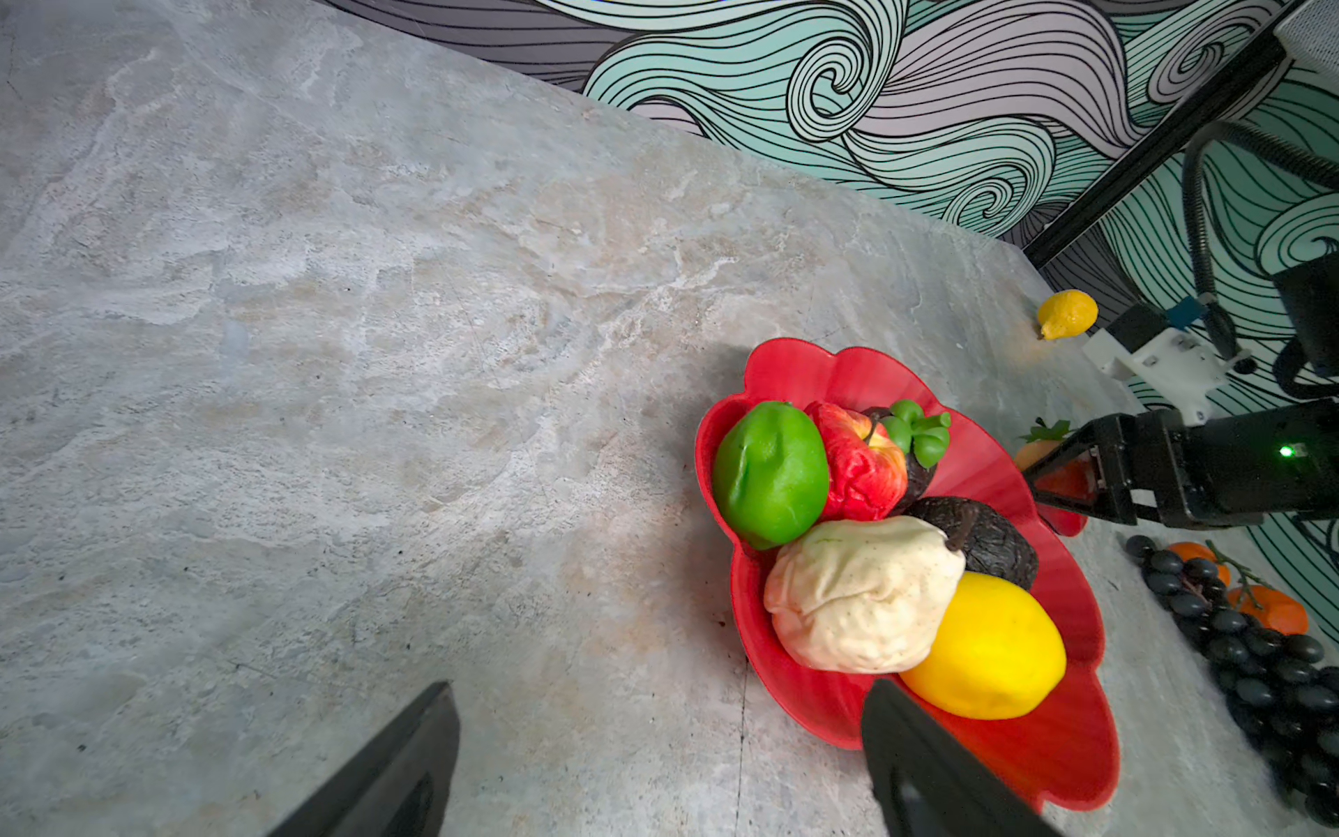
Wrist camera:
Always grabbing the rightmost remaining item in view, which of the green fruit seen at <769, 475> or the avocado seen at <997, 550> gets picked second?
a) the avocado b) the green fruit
b

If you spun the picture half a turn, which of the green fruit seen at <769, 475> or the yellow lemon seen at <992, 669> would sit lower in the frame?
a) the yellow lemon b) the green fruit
b

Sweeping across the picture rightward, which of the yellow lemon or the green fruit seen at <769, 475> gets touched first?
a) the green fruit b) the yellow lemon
a

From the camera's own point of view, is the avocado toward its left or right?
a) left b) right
b

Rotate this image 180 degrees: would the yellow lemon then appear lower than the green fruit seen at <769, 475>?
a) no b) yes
a

